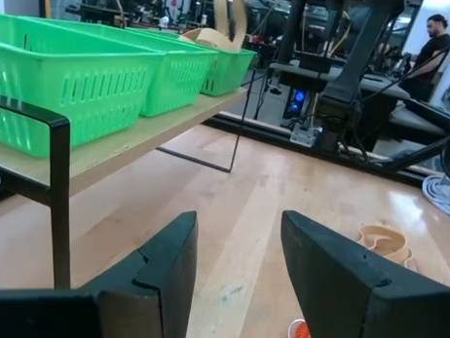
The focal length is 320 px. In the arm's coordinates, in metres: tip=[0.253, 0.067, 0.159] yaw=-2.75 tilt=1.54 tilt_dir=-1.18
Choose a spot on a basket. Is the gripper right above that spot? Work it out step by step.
Basket: at (41, 64)
Spot straight below the gripper: below the picture
Gap right in the picture ≈ -0.092 m
Gap up in the picture ≈ 0.047 m
Picture right, in the arm's axes = (cos(yaw), sin(yaw)) = (cos(-2.75), sin(-2.75)) = (-0.924, -0.382)
Picture up, in the arm's axes = (-sin(yaw), cos(yaw)) = (0.382, -0.924)
Move = gap right · picture right + gap up · picture up = -0.092 · (-0.924, -0.382) + 0.047 · (0.382, -0.924) = (0.103, -0.008) m
Goal = tip + move = (0.253, 0.067) + (0.103, -0.008) = (0.356, 0.059) m
Length of the move = √(0.103² + (-0.008)²) = 0.103 m
Lined up (within 0.02 m)? 0.103 ≥ 0.02, so no
